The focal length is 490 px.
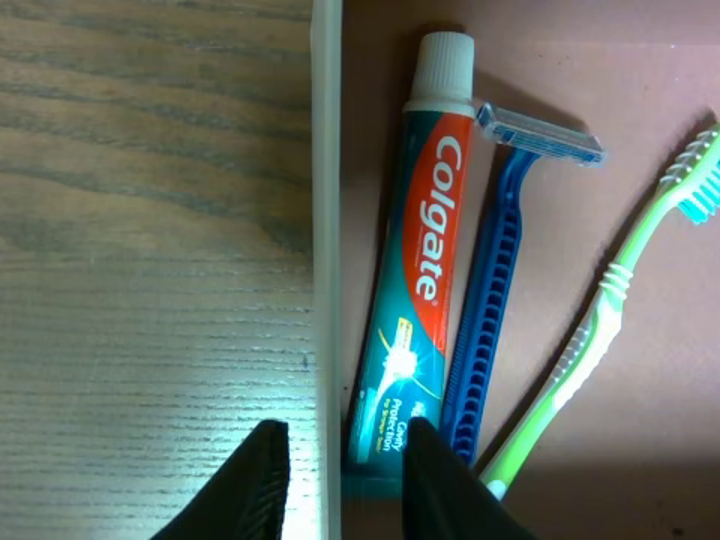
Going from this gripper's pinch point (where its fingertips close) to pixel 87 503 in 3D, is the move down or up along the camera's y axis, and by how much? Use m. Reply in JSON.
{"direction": "down", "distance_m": 0.045}

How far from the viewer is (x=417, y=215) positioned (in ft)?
0.470

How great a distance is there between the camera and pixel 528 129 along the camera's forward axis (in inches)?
6.15

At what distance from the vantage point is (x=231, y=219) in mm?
155

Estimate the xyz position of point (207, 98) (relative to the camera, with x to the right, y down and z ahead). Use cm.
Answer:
(-4.8, -5.4, 15.0)

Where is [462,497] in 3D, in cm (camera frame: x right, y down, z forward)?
(1.3, 2.9, 6.2)

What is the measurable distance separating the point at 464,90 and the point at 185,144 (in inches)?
3.42

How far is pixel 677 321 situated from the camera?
0.175 m

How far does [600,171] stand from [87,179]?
166 mm

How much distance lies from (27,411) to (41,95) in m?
0.101

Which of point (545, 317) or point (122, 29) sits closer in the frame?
point (122, 29)

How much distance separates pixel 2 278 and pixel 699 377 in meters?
0.239

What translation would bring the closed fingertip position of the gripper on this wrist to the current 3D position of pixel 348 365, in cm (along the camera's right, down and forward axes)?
(0.2, -0.3, 6.6)

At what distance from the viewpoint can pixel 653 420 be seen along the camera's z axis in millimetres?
179

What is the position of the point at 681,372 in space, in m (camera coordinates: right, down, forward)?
(0.114, 0.037, 0.178)

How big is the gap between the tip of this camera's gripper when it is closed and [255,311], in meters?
0.073

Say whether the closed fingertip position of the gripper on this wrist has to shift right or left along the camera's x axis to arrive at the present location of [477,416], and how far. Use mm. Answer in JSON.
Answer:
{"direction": "right", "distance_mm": 44}

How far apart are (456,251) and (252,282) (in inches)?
2.67

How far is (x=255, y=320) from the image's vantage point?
16.0 centimetres

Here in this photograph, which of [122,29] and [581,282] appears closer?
[122,29]

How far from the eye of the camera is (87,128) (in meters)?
0.146

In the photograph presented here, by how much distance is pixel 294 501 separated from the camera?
16.8 centimetres

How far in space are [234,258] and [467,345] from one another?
0.080 m

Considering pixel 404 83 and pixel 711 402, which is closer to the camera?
pixel 404 83

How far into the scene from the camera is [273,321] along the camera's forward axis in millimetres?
161
